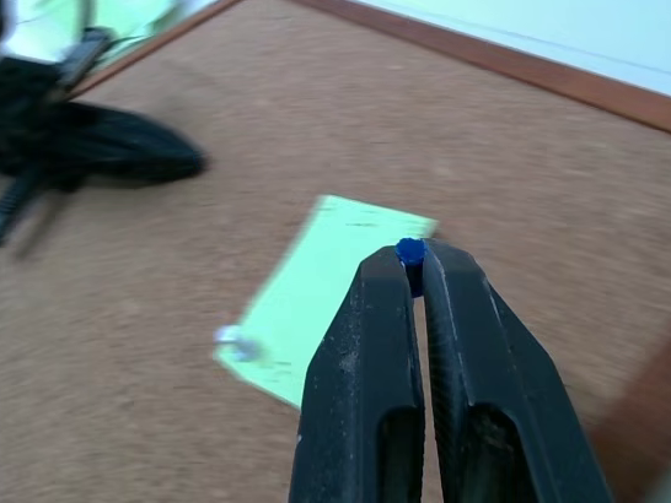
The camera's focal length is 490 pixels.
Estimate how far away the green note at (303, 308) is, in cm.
17.8
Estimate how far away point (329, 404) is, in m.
0.06
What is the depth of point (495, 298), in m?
0.08
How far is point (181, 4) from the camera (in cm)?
40.7
